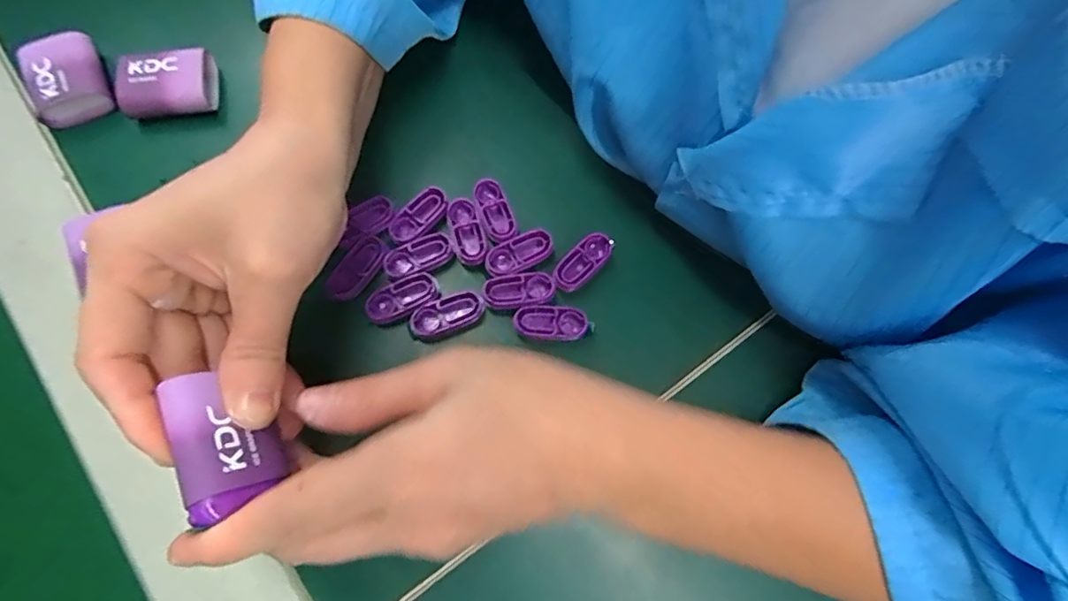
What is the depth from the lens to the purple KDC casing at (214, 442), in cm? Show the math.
Edges: (179, 375), (218, 523)
Real size across the line of sight ≈ 5.2 cm
Size in pixels = √((218 - 179)² + (523 - 375)²) = 153 px
Focal length ≈ 530 px
Distance from the camera = focal length × real size / size in pixels = 530 × 5.2 / 153 = 18.0 cm
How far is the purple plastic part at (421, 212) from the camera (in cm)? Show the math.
Edges: (393, 241), (444, 192)
Real size across the line of sight ≈ 3.5 cm
Size in pixels = √((444 - 393)² + (241 - 192)²) = 71 px
Distance from the camera = focal length × real size / size in pixels = 530 × 3.5 / 71 = 26.1 cm
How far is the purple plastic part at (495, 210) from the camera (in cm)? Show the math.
Edges: (482, 178), (506, 240)
Real size across the line of sight ≈ 3.2 cm
Size in pixels = √((506 - 482)² + (240 - 178)²) = 66 px
Distance from the camera = focal length × real size / size in pixels = 530 × 3.2 / 66 = 25.7 cm
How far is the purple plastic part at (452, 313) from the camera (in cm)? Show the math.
Edges: (410, 332), (484, 301)
Real size across the line of sight ≈ 3.7 cm
Size in pixels = √((484 - 410)² + (332 - 301)²) = 80 px
Distance from the camera = focal length × real size / size in pixels = 530 × 3.7 / 80 = 24.5 cm
